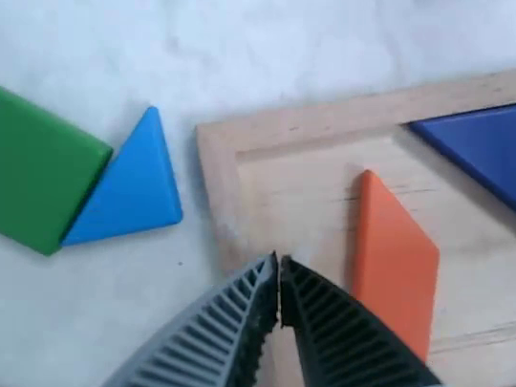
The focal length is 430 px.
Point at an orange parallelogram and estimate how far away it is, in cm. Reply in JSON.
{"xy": [395, 261], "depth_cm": 13.9}
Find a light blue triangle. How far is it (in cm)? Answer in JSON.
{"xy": [131, 188], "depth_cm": 12.3}
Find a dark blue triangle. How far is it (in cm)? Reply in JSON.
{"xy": [513, 161], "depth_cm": 13.6}
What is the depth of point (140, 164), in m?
0.12
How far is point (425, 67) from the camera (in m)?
0.14
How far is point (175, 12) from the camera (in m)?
0.13
